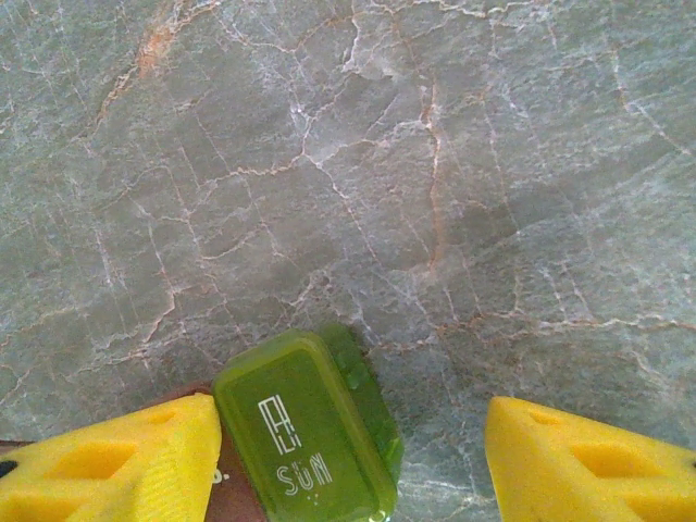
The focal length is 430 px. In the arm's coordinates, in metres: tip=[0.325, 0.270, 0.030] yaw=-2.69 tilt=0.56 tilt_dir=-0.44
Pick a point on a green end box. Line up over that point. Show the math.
Green end box: at (310, 424)
Going straight down, the gripper lands at: (354, 417)
Offset right in the image: about -0.005 m
Offset up in the image: about 0.003 m
Image right, in the arm's axes = (cos(yaw), sin(yaw)) = (cos(-2.69), sin(-2.69)) = (-0.900, -0.436)
Image up, in the arm's axes = (-sin(yaw), cos(yaw)) = (0.436, -0.900)
Move = offset right * image right + offset up * image up = -0.005 * (-0.900, -0.436) + 0.003 * (0.436, -0.900) = (0.006, -0.001) m
New position = tip + move = (0.325, 0.270) + (0.006, -0.001) = (0.331, 0.269) m
Distance to move = sqrt(0.006^2 + (-0.001)^2) = 0.006 m
Lined up to begin with (within 0.02 m)? 0.006 < 0.02, so yes
